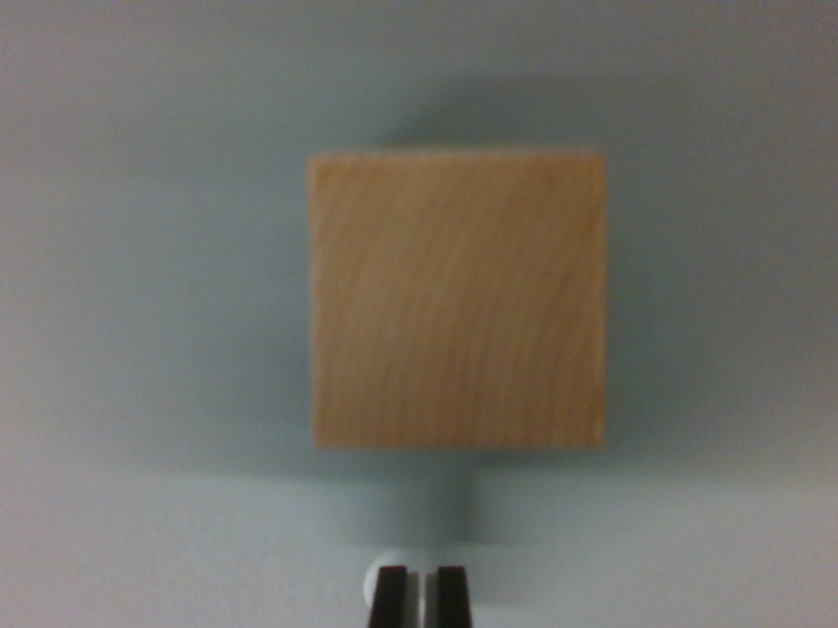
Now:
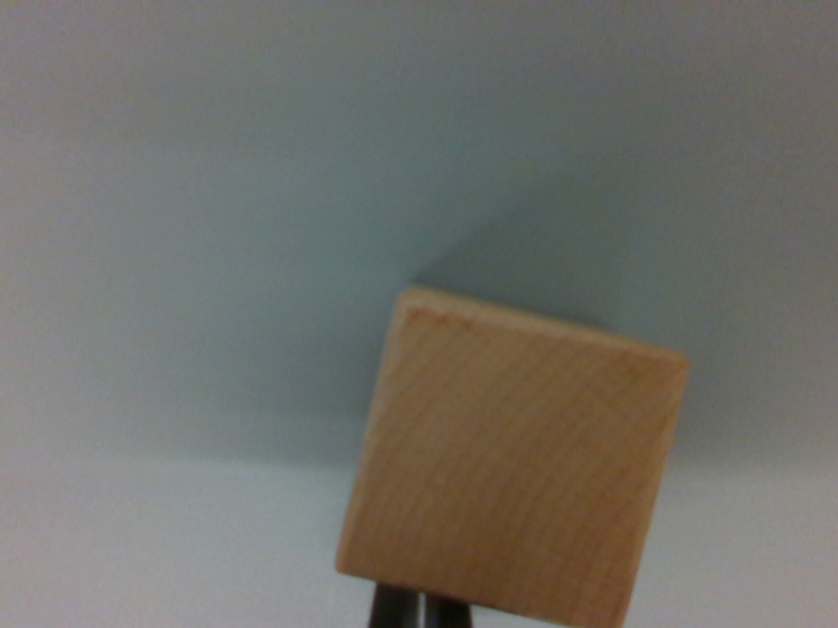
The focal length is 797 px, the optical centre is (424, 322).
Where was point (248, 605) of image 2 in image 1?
[233, 59]
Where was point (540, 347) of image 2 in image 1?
moved
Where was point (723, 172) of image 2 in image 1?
out of view
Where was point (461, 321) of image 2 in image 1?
moved
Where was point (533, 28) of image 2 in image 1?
out of view
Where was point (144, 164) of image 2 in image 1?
out of view
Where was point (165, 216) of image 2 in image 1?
out of view
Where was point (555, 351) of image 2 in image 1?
moved
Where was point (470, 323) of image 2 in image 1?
moved
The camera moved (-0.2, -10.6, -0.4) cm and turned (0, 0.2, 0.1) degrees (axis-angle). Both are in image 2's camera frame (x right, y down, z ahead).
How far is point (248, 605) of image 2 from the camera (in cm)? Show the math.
Match in image 1: (233, 59)
Lens distortion: small
Corrected for the turn = (233, 59) rotated by (0, -0.2, -0.1) degrees = (230, 59)
Parallax in y = 59 - 605 = -546 px
Pixels from centre = 59 - 322 = -263 px
Depth = (focal length × move down - pixels from centre × move ahead) / parallax = (797 × (-10.6) - (-263) × (-0.4)) / (-546) = (-8448.2 - 105.2) / (-546) = -8553.4 / (-546) = 15.7 cm
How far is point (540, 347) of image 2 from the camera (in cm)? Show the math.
Match in image 1: it moved, so can't triangulate
Depth ≈ 12.0 cm
